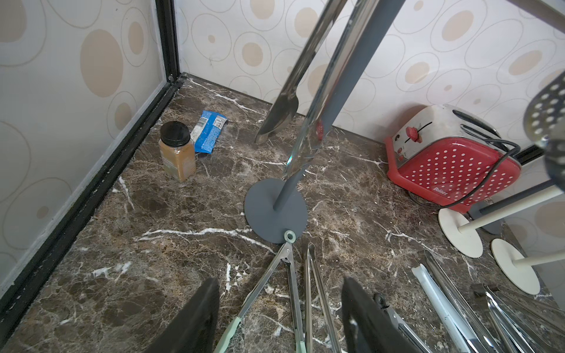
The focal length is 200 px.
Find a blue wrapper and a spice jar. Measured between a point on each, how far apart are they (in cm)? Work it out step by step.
Blue wrapper: at (204, 134), depth ~ 44.8 cm
Spice jar: at (175, 143), depth ~ 31.1 cm
Offset across the image ~ 4.2 cm
Depth offset = 44.8 - 31.1 = 13.7 cm
Straight-line distance = sqrt(offset across the image**2 + depth offset**2) = sqrt(4.2**2 + 13.7**2) = 14.3 cm
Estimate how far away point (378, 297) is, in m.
0.38
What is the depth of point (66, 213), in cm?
33.8
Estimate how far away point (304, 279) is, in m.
0.34
